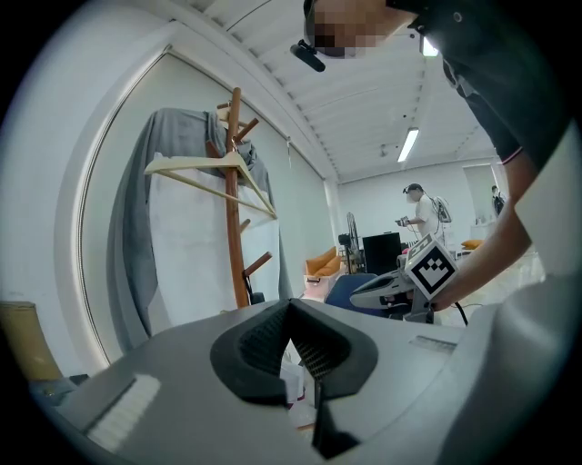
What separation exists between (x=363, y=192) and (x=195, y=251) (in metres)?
4.19

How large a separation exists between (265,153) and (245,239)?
1257mm

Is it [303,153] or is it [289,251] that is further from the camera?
[303,153]

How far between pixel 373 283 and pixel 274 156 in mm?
1606

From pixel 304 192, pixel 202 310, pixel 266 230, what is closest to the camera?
pixel 202 310

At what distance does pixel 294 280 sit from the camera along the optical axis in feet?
4.77

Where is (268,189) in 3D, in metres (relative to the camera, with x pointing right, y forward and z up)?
(-0.089, 0.548, 0.172)

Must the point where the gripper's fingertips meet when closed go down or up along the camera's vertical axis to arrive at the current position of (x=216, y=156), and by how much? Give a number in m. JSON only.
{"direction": "up", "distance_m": 0.240}

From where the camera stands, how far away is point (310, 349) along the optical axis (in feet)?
0.25

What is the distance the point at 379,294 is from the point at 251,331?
240 millimetres

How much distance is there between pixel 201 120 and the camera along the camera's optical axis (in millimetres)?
280

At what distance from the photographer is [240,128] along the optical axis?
424 mm

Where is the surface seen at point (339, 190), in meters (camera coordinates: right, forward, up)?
(1.464, 3.861, 1.213)

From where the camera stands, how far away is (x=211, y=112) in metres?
0.29

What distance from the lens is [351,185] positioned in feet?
12.25

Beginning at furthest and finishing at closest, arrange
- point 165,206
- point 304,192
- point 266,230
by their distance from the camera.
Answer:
1. point 304,192
2. point 266,230
3. point 165,206

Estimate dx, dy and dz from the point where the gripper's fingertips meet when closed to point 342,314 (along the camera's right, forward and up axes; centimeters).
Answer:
(2.5, -3.3, 0.0)

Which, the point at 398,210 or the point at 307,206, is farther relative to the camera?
the point at 398,210

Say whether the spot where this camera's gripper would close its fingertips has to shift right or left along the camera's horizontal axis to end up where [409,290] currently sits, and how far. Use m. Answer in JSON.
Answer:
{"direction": "right", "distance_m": 0.193}

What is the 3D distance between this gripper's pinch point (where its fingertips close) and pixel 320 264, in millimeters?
1563

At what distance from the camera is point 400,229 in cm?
313.6

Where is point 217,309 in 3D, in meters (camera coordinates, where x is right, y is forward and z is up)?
(-0.186, 0.302, -0.202)

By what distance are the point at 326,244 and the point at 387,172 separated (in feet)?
9.24

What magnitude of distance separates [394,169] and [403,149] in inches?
51.63

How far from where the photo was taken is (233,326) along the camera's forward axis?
0.06m

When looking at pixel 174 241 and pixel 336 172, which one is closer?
pixel 174 241

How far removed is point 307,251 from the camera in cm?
187.8
